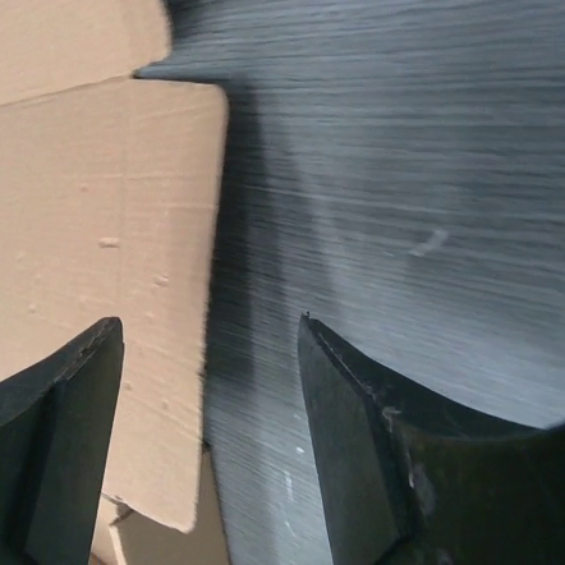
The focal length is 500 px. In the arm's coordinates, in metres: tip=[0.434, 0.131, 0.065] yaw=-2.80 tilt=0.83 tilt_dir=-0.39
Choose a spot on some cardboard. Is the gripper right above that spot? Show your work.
Cardboard: pixel (54, 180)
Where the gripper would land: (294, 275)
Error right in the image ≈ -0.127 m
Error up in the image ≈ 0.022 m
Image right, in the arm's axes = (cos(yaw), sin(yaw)) = (cos(-2.80), sin(-2.80)) = (-0.942, -0.335)
Image up, in the arm's axes = (-sin(yaw), cos(yaw)) = (0.335, -0.942)
Move = error right · image right + error up · image up = -0.127 · (-0.942, -0.335) + 0.022 · (0.335, -0.942) = (0.127, 0.022) m
New position = tip + move = (0.434, 0.131) + (0.127, 0.022) = (0.561, 0.153) m
Distance to move = √(0.127² + 0.022²) = 0.129 m
Lined up (within 0.02 m)? 0.129 ≥ 0.02, so no
